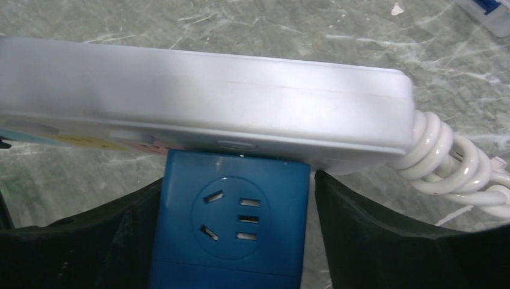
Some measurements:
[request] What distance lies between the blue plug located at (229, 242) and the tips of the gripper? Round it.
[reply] Something like 6cm.
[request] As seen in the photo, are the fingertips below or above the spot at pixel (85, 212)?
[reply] In the photo, the fingertips are above the spot at pixel (85, 212).
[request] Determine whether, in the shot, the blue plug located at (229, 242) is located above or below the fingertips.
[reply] The blue plug located at (229, 242) appears below the fingertips in the shot.
